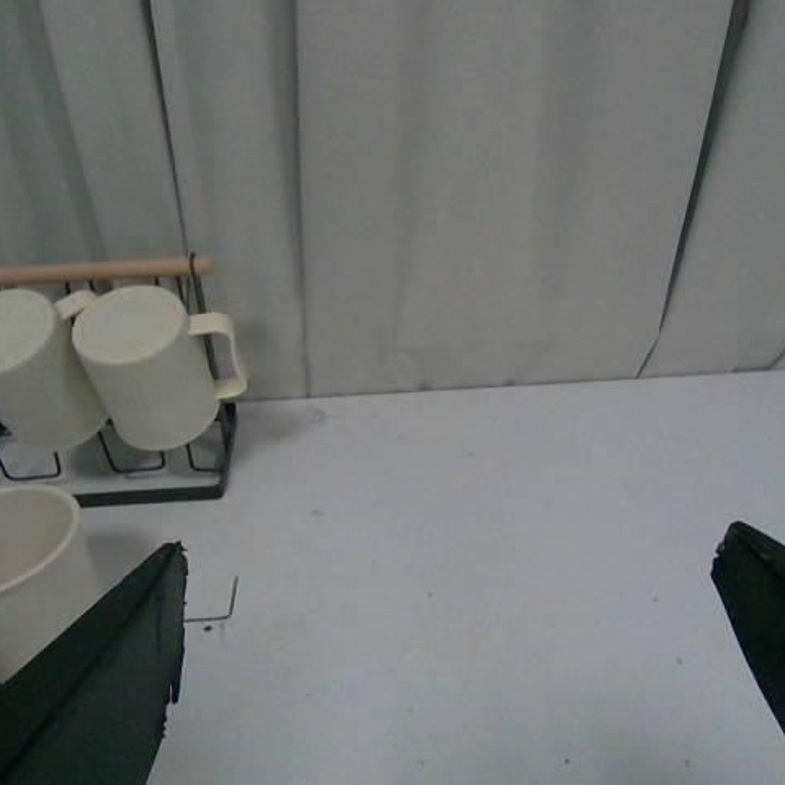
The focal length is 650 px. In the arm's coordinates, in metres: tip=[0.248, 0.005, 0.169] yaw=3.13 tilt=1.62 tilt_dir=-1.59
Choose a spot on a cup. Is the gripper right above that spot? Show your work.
Cup: pixel (136, 347)
Going straight down, the gripper lands: below the image
Gap right in the image ≈ -0.163 m
Gap up in the image ≈ 0.309 m
Image right, in the arm's axes = (cos(yaw), sin(yaw)) = (cos(3.13), sin(3.13)) = (-1.000, 0.012)
Image up, in the arm's axes = (-sin(yaw), cos(yaw)) = (-0.012, -1.000)
Move = gap right × image right + gap up × image up = -0.163 × (-1.000, 0.012) + 0.309 × (-0.012, -1.000) = (0.159, -0.311) m
Target = tip + move = (0.248, 0.005) + (0.159, -0.311) = (0.407, -0.306) m
Length of the move = √(0.159² + (-0.311)²) = 0.349 m
Lined up (within 0.02 m)? 0.349 ≥ 0.02, so no
